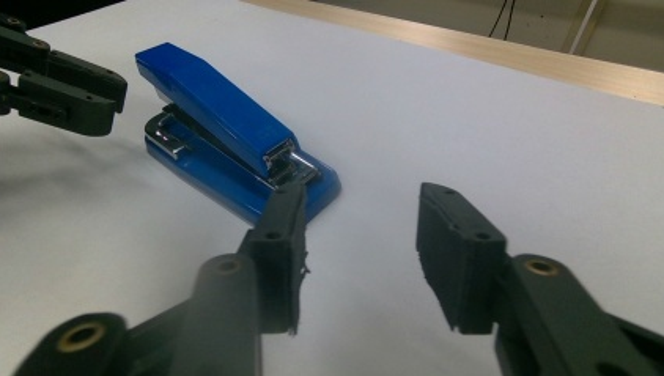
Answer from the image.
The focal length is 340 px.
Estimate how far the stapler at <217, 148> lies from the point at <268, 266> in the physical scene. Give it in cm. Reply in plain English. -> Straight-line distance, the point at <268, 266> to the stapler at <217, 148>: 12.6 cm.
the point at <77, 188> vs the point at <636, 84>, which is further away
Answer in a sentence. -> Ranking the point at <77, 188> and the point at <636, 84> by depth, the farther comes out as the point at <636, 84>.
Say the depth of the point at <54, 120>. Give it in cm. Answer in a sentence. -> The distance between the camera and the point at <54, 120> comes out to 17.2 cm.
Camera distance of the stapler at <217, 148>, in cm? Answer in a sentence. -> The stapler at <217, 148> lies at roughly 18.5 cm from the camera.
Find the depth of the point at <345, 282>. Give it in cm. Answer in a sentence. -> The photo places the point at <345, 282> at a depth of 14.9 cm.
